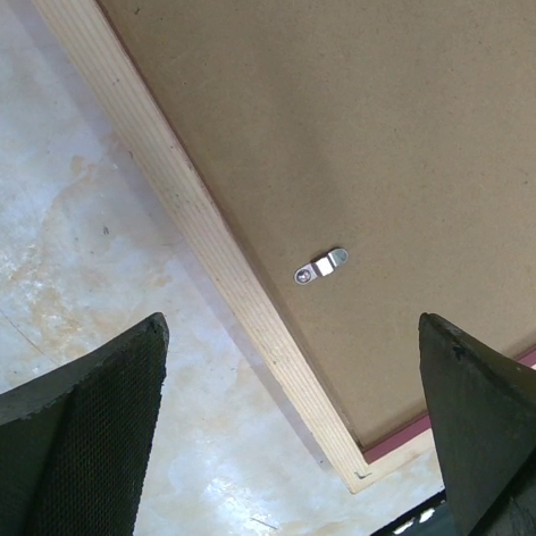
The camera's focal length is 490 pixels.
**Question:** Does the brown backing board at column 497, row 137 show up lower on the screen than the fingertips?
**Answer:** No.

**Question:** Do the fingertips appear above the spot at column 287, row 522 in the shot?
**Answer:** Yes.

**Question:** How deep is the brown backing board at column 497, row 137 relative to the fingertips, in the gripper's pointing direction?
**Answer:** 9.7 centimetres.

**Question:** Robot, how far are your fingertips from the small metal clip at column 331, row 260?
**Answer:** 6.5 centimetres.

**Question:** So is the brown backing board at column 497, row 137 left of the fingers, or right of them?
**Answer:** Right.

